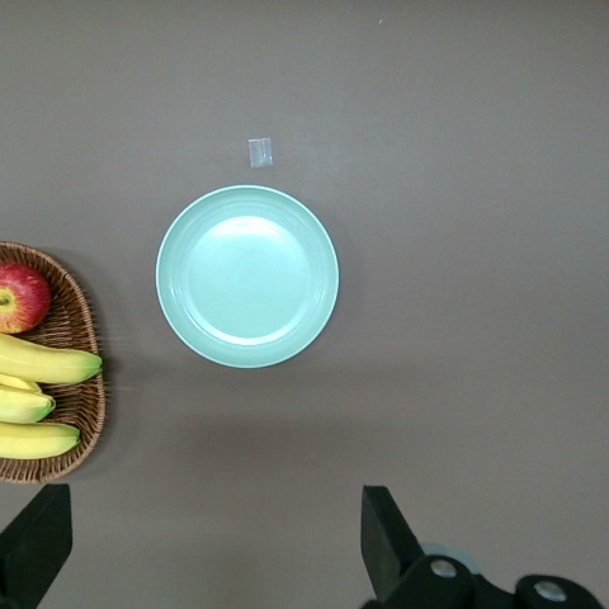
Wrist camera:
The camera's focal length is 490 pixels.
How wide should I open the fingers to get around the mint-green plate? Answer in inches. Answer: approximately 7.8 in
